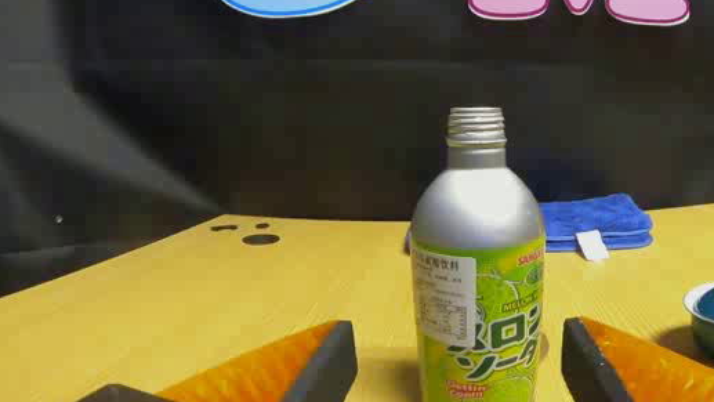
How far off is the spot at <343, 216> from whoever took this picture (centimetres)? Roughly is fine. 64 centimeters
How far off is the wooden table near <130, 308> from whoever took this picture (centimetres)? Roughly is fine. 39 centimeters
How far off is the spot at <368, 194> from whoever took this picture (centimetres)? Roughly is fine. 62 centimeters
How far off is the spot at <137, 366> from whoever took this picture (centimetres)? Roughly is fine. 30 centimeters
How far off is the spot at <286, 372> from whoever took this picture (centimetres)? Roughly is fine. 12 centimeters
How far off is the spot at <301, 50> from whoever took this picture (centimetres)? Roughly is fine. 55 centimeters
